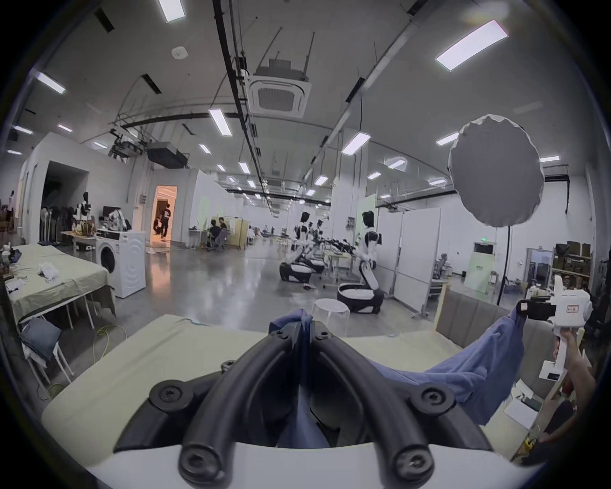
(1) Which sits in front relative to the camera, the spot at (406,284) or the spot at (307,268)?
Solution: Depth-wise, of the spot at (406,284) and the spot at (307,268), the nearer is the spot at (406,284).
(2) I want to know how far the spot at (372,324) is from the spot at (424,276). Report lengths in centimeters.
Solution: Going straight from the spot at (372,324) to the spot at (424,276) covers 124 cm.
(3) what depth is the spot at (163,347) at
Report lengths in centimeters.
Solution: The z-distance from the camera to the spot at (163,347) is 58 cm.
